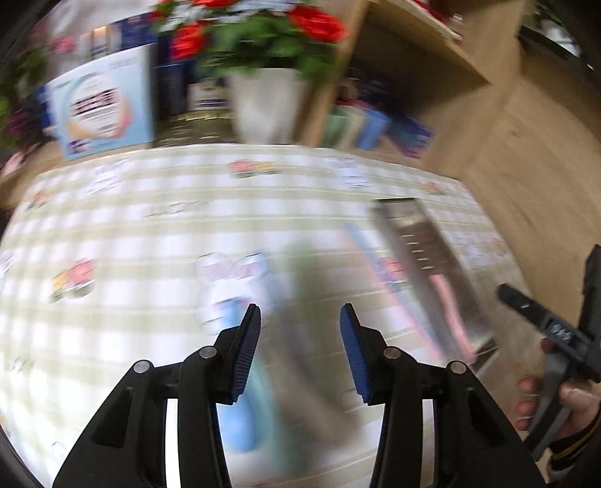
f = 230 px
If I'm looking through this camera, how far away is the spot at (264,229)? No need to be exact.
12 inches
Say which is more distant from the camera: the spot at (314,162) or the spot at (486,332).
the spot at (314,162)
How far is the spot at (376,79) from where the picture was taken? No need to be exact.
22 inches
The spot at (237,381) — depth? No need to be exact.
3 inches
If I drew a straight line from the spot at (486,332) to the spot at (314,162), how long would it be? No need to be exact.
16 inches
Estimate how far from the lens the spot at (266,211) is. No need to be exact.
12 inches
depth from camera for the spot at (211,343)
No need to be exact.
8 inches
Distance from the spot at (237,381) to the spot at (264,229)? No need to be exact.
9 inches
